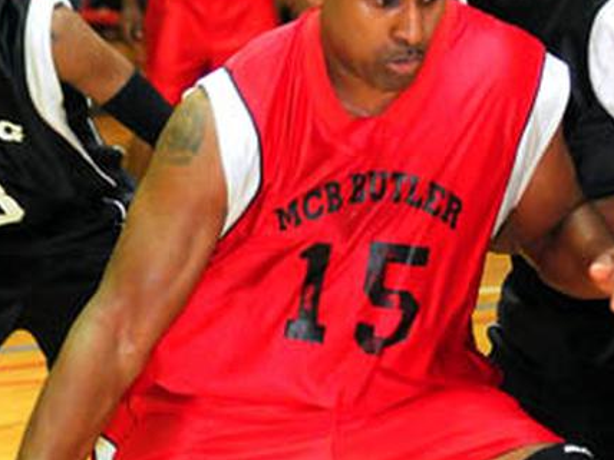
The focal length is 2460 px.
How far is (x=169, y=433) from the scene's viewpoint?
348 cm

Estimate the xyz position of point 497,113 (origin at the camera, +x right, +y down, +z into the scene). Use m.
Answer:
(0.27, -0.17, 3.49)

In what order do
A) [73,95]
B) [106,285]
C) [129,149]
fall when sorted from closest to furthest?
[106,285]
[73,95]
[129,149]

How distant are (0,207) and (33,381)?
2.89m

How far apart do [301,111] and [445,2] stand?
256 millimetres

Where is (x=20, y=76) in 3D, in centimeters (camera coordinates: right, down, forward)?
(-53, -28, 460)

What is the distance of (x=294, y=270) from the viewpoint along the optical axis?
3451 mm

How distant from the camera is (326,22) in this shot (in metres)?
3.47

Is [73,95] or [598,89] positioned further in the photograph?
[73,95]

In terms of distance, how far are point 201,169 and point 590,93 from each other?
738 mm

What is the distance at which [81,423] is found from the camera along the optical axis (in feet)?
10.8

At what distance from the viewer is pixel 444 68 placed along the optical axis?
3507 mm

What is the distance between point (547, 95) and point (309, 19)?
1.18 feet

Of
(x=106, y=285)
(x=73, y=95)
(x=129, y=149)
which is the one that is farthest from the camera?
(x=129, y=149)

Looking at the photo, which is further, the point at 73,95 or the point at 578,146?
the point at 73,95

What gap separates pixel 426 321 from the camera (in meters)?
3.49

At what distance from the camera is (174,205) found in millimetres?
3333

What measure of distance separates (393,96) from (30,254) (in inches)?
55.5

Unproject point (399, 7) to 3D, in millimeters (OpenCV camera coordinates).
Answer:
(128, -307, 3397)

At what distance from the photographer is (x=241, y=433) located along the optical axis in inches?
136

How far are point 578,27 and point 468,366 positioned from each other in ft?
1.81

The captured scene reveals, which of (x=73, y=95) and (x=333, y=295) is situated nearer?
(x=333, y=295)

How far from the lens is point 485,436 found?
348cm
